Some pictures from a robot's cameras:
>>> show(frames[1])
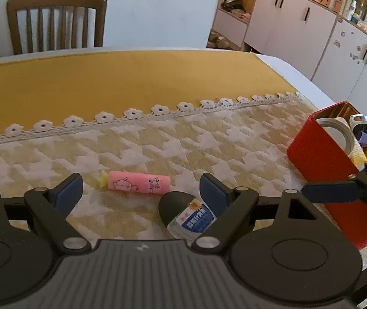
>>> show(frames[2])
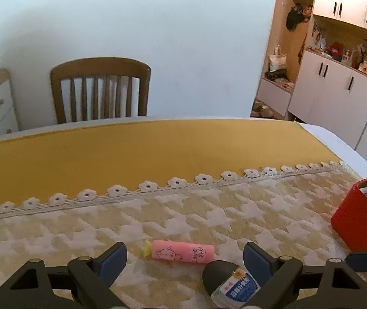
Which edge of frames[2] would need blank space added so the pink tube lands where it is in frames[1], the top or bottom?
Bottom
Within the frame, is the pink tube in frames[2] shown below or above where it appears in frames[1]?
Below
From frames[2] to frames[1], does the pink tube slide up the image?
Yes
